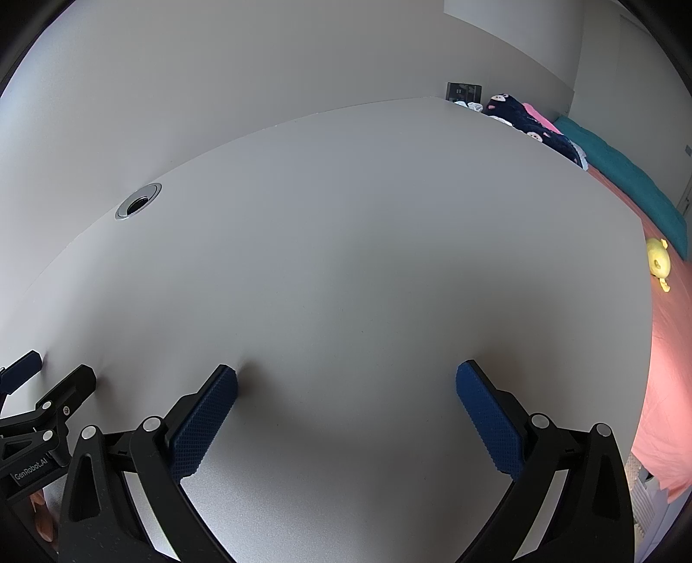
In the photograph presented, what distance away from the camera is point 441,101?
412 millimetres

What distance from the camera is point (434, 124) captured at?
30.7 centimetres

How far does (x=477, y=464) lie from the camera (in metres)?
0.09

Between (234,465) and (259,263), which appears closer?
(234,465)

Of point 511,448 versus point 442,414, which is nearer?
point 511,448

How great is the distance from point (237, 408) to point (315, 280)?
3.20 inches

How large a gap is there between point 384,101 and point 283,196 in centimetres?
33.8

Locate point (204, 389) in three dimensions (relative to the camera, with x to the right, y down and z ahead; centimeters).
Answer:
(-5.4, 3.7, 8.5)

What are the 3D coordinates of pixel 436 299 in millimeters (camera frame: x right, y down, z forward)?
(50, 4, 143)

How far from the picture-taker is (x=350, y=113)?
326 mm

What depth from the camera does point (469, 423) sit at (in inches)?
4.05

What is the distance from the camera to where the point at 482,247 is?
16.4 centimetres

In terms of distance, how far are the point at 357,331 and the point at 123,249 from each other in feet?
0.72

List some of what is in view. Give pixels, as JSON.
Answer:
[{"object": "yellow toy", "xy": [658, 260]}]

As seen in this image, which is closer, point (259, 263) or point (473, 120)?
point (259, 263)

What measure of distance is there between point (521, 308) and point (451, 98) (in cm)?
57.7

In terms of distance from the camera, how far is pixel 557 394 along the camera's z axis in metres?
0.10

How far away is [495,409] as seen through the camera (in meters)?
0.07
